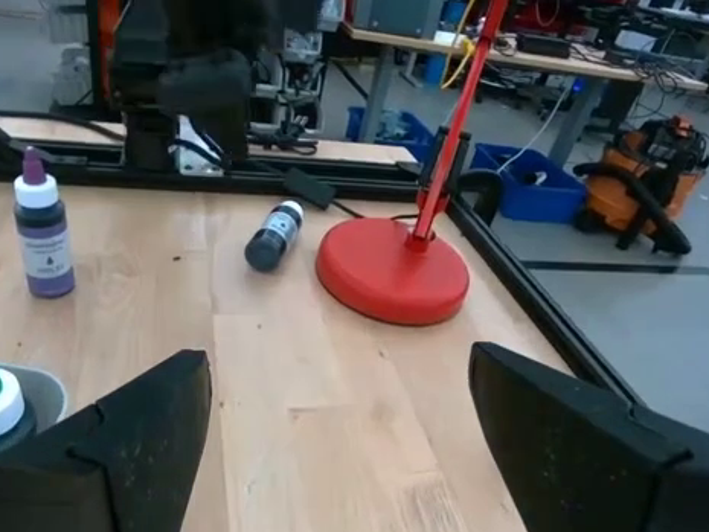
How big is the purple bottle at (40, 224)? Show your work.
True size: about 11.5 cm
Edge pixels: (28, 146), (53, 297)
Apparent size = sqrt((53 - 28)^2 + (297 - 146)^2) = 153 px
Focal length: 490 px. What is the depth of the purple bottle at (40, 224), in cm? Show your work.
Depth = focal length * true size / apparent size = 490 * 11.5 / 153 = 36.8 cm
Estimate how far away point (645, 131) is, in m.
2.479
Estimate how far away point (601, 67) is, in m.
2.280
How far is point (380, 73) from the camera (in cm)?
241.5
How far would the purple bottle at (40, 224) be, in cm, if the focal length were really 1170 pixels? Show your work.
Depth = focal length * true size / apparent size = 1170 * 11.5 / 153 = 87.9 cm
